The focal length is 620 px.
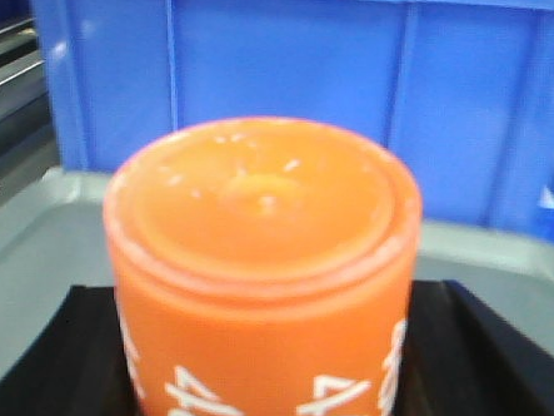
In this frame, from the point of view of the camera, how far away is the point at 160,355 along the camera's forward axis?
0.085 meters

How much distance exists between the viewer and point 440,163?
0.380 meters

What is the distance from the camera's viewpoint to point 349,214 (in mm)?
90

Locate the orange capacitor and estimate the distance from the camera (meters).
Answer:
[263,290], 0.077 meters

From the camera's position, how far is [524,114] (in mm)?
353

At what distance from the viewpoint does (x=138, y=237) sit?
0.273 feet

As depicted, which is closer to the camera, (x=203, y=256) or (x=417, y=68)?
(x=203, y=256)

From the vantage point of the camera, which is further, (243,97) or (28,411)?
(243,97)

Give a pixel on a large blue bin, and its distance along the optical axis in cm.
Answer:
(332, 64), 35.6 cm

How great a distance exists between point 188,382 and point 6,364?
0.824 feet

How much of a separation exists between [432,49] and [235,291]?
0.972ft

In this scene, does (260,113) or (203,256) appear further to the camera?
(260,113)

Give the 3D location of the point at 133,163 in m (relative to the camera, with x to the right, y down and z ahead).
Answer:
(-0.023, -0.007, 0.099)

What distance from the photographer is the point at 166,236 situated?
8.3 centimetres

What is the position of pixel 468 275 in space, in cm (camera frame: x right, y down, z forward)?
(11.2, 3.9, 37.5)

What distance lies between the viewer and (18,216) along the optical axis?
393mm

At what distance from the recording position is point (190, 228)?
0.085m

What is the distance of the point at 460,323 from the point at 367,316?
0.073ft

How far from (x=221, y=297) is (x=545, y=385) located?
4.5 centimetres
